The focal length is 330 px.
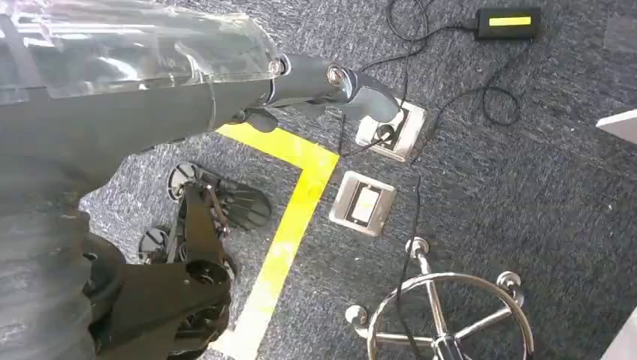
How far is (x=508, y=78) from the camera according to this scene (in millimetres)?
648

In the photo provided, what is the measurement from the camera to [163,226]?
769mm

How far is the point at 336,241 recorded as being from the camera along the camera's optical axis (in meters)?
0.731

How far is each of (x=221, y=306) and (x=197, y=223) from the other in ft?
0.570

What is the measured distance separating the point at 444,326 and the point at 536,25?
2.002 ft

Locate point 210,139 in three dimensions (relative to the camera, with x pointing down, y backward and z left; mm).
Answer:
(-94, -728, 238)

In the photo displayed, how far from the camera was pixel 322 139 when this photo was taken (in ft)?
2.304

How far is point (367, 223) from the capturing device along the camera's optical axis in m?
0.717

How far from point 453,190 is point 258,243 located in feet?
1.455

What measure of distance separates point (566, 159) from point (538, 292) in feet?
0.951

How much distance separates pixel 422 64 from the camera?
65.8 centimetres

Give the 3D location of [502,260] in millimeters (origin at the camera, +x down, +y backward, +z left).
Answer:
(170, -698, -399)

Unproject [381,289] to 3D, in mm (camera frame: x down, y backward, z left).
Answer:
(243, -737, -146)

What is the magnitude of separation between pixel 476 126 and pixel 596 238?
0.348 meters

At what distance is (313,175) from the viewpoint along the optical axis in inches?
28.13

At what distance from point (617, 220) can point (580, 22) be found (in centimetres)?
40.6

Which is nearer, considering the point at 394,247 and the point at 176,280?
the point at 176,280

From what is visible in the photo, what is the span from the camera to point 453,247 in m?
0.704

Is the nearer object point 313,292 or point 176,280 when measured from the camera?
point 176,280

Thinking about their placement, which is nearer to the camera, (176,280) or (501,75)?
(176,280)

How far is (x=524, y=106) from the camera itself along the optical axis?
65.3 centimetres
